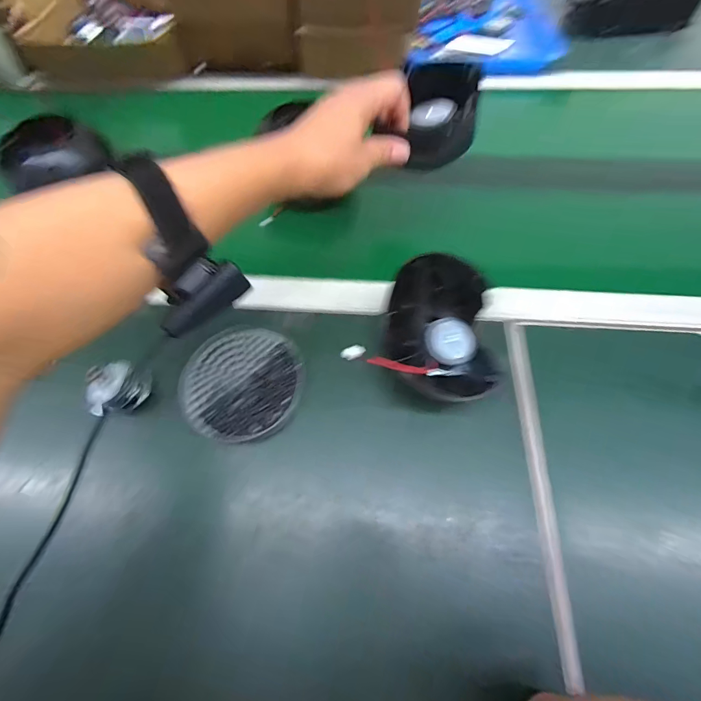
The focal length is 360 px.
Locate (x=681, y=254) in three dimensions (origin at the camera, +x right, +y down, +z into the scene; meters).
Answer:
(0.656, -0.197, 0.755)

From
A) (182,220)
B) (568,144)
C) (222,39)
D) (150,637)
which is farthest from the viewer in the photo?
(568,144)

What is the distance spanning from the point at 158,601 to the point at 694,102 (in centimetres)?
118.6

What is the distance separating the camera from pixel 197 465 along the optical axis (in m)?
0.481

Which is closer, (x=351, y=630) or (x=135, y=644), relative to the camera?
(x=135, y=644)

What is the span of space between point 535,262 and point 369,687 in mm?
975

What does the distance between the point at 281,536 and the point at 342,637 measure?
150 mm

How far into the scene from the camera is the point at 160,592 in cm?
44.5

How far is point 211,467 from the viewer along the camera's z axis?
49.4 centimetres

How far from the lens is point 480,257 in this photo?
1.087 m

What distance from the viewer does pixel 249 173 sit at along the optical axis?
0.224 m

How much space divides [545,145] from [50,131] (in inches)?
39.50

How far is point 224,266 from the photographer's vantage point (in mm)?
257

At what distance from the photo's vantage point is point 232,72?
1.953 feet

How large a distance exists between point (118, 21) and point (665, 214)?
1.132 metres

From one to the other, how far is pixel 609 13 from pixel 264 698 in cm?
114.8

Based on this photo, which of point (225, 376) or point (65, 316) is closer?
point (65, 316)

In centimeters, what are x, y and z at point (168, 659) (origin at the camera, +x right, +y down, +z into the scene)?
(-22.0, 36.6, 44.2)

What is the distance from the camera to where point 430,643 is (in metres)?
0.494

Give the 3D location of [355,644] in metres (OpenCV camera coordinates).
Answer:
(0.003, 0.390, 0.510)

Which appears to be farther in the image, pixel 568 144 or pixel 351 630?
pixel 568 144

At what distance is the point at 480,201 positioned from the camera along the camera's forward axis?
1.034m

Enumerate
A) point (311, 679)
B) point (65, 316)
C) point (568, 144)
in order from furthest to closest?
point (568, 144) > point (311, 679) > point (65, 316)
